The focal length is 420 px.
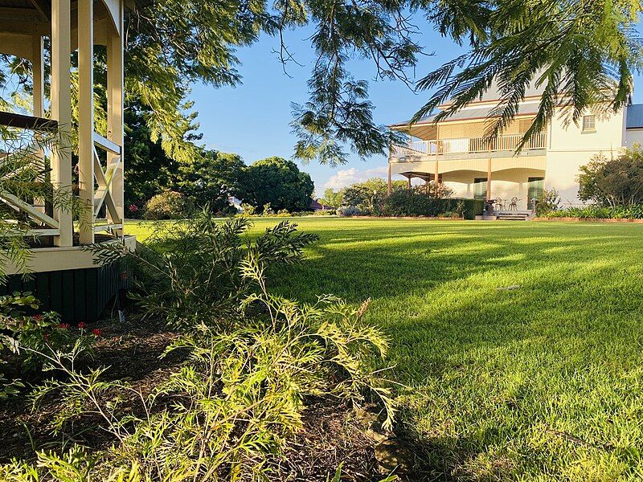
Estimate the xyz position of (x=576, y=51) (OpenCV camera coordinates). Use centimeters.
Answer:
(100, -74, 162)

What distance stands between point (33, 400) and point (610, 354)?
3.17 meters

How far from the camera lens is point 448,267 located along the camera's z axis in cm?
532

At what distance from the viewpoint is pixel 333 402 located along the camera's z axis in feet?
7.14

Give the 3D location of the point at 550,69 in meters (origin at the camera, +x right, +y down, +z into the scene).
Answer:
(0.90, -0.68, 1.64)

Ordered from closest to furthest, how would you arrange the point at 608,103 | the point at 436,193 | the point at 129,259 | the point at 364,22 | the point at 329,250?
1. the point at 608,103
2. the point at 129,259
3. the point at 364,22
4. the point at 329,250
5. the point at 436,193

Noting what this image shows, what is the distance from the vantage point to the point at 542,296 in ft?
13.1

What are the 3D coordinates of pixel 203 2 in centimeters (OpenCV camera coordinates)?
(-154, -313, 545)

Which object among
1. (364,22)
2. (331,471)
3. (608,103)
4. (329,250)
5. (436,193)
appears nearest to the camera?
(331,471)

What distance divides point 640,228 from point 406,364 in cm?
1292

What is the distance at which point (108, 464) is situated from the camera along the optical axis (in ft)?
4.75

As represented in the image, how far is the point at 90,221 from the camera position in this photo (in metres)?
3.61

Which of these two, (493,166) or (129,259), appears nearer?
(129,259)

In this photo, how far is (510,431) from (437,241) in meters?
5.80

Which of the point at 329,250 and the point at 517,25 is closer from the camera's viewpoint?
the point at 517,25

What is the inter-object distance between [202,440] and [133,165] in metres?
27.7

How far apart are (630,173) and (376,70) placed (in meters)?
18.6

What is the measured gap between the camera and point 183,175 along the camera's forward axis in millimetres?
29891

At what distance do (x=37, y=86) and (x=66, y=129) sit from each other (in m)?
4.35

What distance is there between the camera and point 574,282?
14.4ft

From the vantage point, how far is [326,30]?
5.07 meters

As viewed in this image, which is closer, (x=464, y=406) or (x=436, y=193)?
(x=464, y=406)

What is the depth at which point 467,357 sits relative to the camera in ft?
8.70
